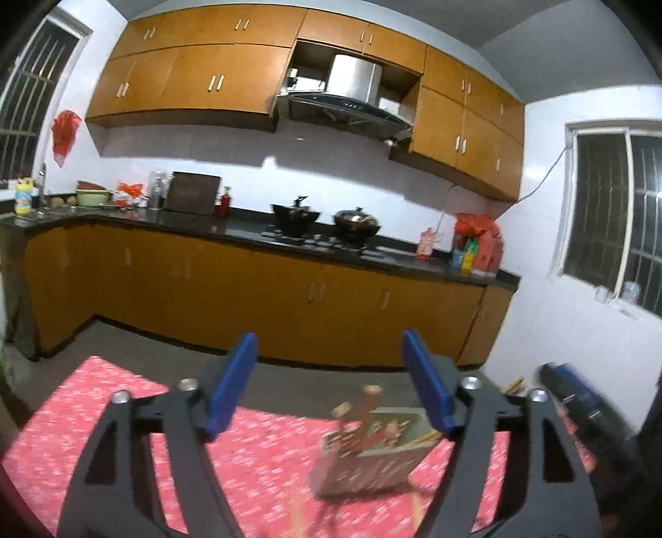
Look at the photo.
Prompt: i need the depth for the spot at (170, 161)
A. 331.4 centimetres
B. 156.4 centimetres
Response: B.

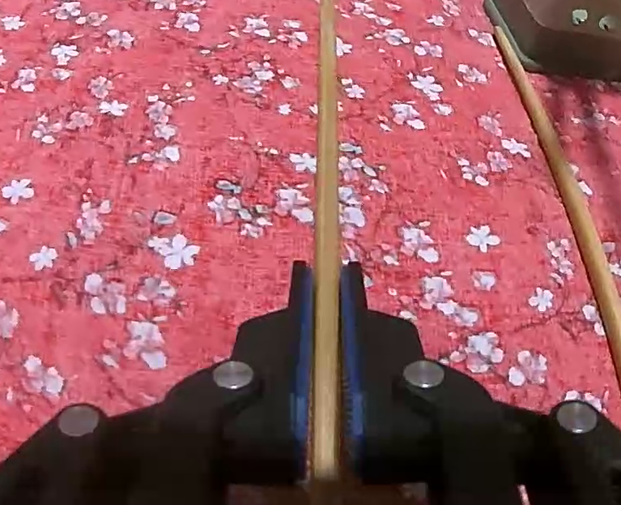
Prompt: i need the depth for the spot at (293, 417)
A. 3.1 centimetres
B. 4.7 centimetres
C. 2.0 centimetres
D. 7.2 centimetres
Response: D.

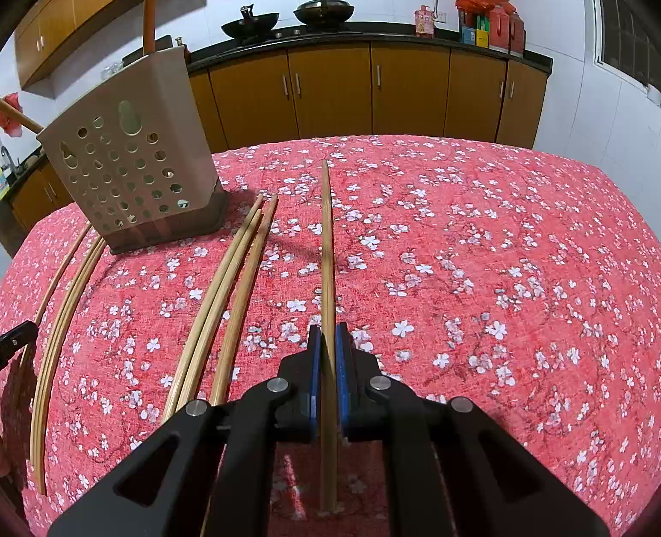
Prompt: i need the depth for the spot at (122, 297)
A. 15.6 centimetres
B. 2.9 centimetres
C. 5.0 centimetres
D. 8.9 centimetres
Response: A.

